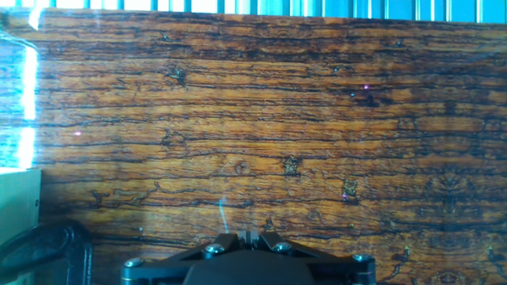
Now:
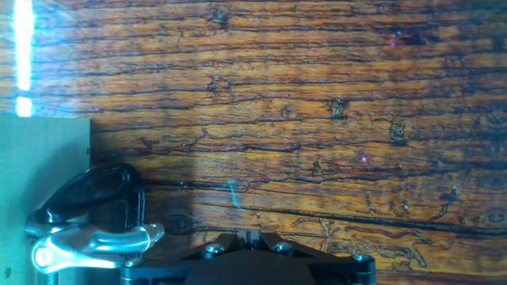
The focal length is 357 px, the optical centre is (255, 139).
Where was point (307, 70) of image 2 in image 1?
[262, 127]
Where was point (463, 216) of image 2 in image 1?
[416, 277]
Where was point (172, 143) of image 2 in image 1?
[122, 197]
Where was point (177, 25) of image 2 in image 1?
[134, 79]
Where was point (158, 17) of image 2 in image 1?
[116, 71]
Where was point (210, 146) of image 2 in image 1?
[161, 201]
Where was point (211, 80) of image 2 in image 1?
[166, 134]
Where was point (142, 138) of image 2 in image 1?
[93, 190]
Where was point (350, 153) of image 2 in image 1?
[303, 210]
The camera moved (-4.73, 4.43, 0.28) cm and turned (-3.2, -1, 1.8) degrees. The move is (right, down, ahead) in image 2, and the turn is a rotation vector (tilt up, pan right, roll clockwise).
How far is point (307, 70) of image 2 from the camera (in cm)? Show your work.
Match in image 1: (262, 127)
Lens distortion: small
With the camera's turn undone = (262, 127) rotated by (3.2, 1, -1.8) degrees = (268, 107)
Shift in x = 268 - 307 = -39 px
Pixels from centre = 268 - 255 = 13 px
Depth = (focal length * move right - pixels from centre * move ahead) / shift = (357 * (-4.73) - 13 * 0.28) / (-39) = (-1688.61 - 3.64) / (-39) = -1692.25 / (-39) = 43.4 cm
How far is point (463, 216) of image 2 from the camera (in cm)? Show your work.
Match in image 1: (416, 277)
Lens distortion: small
With the camera's turn undone = (416, 277) rotated by (3.2, 1, -1.8) degrees = (424, 250)
Shift in x = 424 - 463 = -39 px
Pixels from centre = 424 - 255 = 169 px
Depth = (focal length * move right - pixels from centre * move ahead) / shift = (357 * (-4.73) - 169 * 0.28) / (-39) = (-1688.61 - 47.32) / (-39) = -1735.93 / (-39) = 44.5 cm
